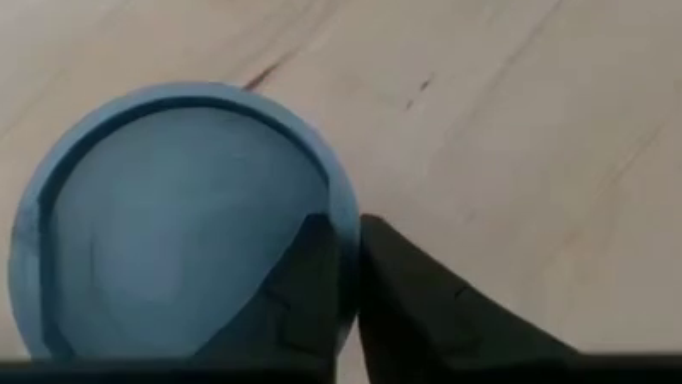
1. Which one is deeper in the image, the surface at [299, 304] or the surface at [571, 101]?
surface at [571, 101]
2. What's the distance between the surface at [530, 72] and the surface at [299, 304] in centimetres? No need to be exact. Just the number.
12
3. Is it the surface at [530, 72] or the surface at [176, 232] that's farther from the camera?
surface at [530, 72]
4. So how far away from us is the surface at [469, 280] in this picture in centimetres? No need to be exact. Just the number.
16
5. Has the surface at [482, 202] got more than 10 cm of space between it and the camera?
Yes.
